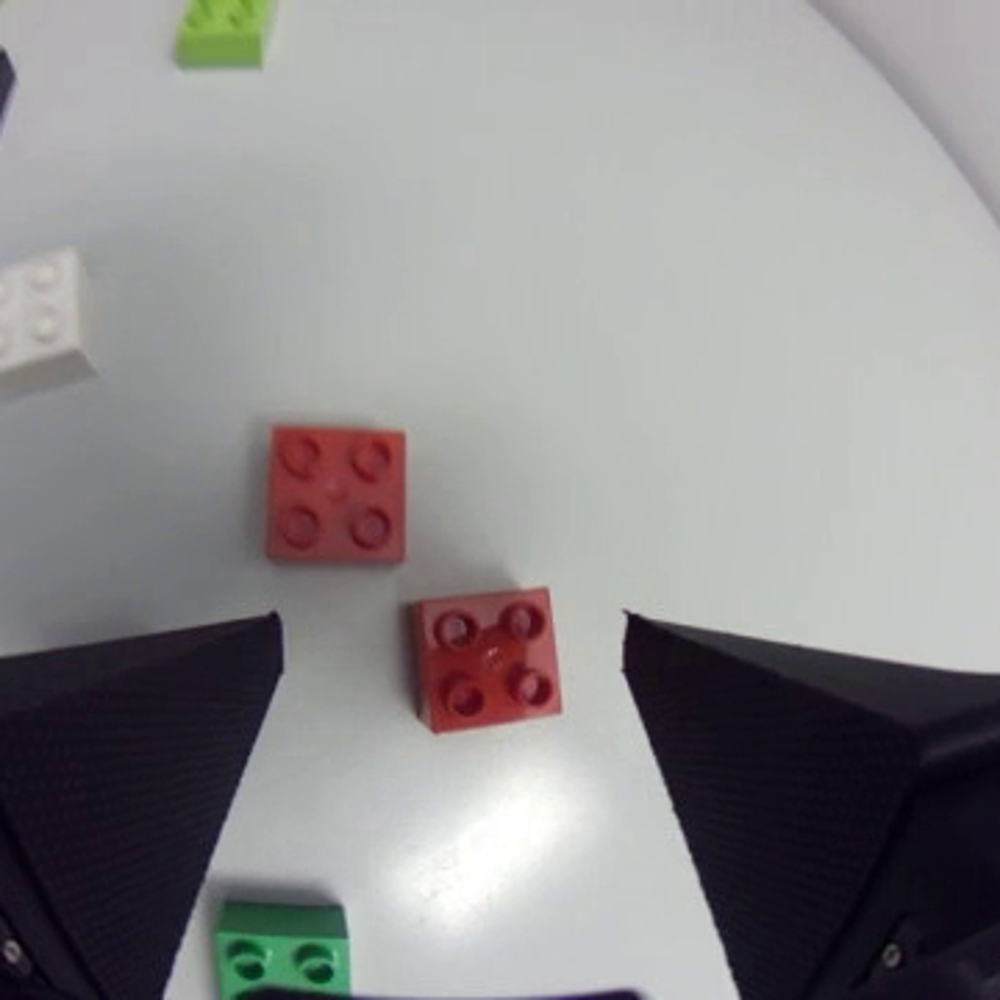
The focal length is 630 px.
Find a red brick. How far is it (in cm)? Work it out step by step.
Location: (487, 659)
Opposite edges: (477, 596), (491, 723)
Size in the image = √((491 - 477)² + (723 - 596)²) = 128 px
Actual size ≈ 3.0 cm
Distance from the camera = focal length · actual size / size in the image = 630 · 3.0 / 128 = 14.8 cm
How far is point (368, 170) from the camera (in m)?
0.188
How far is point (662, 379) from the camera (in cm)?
19.3
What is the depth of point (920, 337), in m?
0.238
